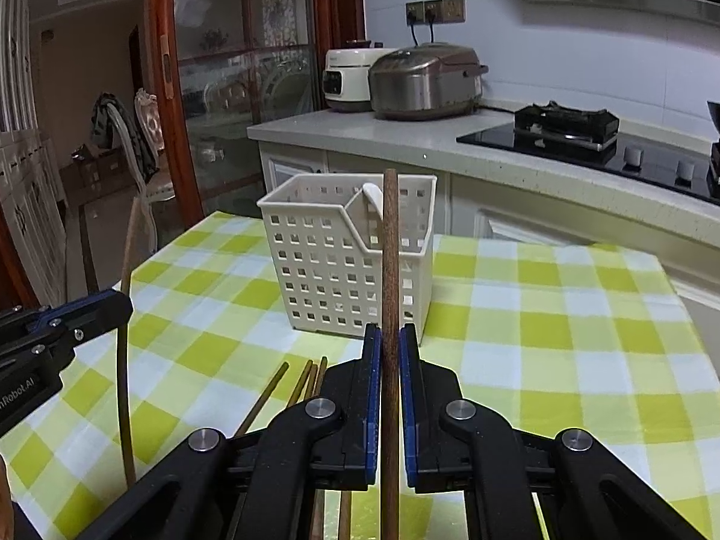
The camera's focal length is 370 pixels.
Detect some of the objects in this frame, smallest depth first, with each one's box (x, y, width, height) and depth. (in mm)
white plastic basket: [258, 173, 178, 165], 319 mm
silver rice cooker: [369, 43, 119, 77], 905 mm
silver rice cooker: [322, 42, 72, 70], 1136 mm
white chair: [108, 105, 67, 150], 1969 mm

